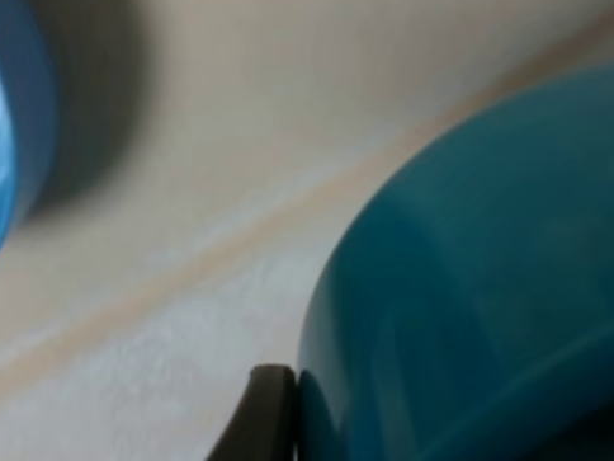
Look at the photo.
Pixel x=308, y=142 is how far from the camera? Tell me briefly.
In camera coordinates, pixel x=308, y=142 has a depth of 24.0 centimeters.
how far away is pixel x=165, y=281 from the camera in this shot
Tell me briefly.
The range from the camera to pixel x=165, y=281 is 25.4 centimeters.
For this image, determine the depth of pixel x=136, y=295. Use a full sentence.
From the look of it, pixel x=136, y=295 is 25.6 centimeters from the camera.
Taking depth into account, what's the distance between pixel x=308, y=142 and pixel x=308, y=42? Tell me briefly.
As the crow flies, pixel x=308, y=142 to pixel x=308, y=42 is 3.0 centimeters.
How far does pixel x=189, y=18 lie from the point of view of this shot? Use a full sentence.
From where the picture was taken, pixel x=189, y=18 is about 23.1 centimeters away.
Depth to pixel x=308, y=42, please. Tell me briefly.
In camera coordinates, pixel x=308, y=42 has a depth of 23.3 centimeters.
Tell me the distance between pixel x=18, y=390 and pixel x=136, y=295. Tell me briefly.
The distance separating pixel x=18, y=390 and pixel x=136, y=295 is roughly 5.5 centimeters.
